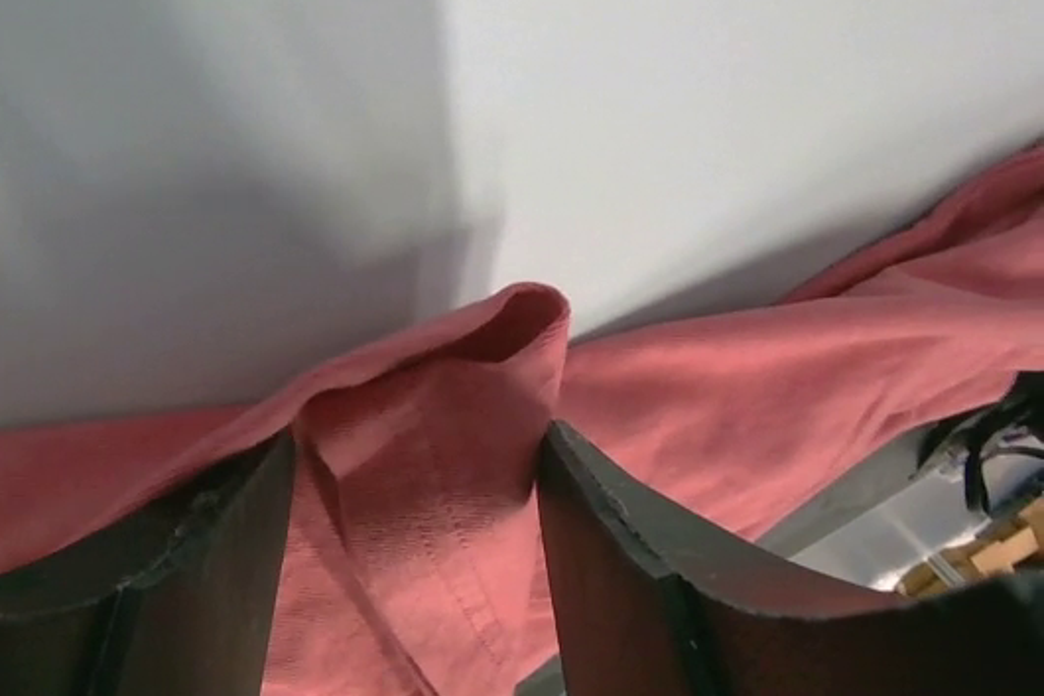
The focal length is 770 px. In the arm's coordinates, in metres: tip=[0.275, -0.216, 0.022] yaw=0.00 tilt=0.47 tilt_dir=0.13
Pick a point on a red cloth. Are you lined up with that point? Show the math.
Red cloth: pixel (410, 622)
Going straight down, the gripper lands at: (410, 438)
Error right in the image ≈ -0.012 m
Error up in the image ≈ -0.025 m
Image right, in the arm's axes = (cos(yaw), sin(yaw)) = (cos(0.00), sin(0.00)) = (1.000, 0.000)
Image up, in the arm's axes = (-sin(yaw), cos(yaw)) = (0.000, 1.000)
Move = error right × image right + error up × image up = -0.012 × (1.000, 0.000) + (-0.025) × (0.000, 1.000) = (-0.012, -0.025) m
Target = tip + move = (0.275, -0.216) + (-0.012, -0.025) = (0.263, -0.241) m
Distance to move = √((-0.012)² + (-0.025)²) = 0.028 m
Lined up (within 0.02 m)? 0.028 ≥ 0.02, so no
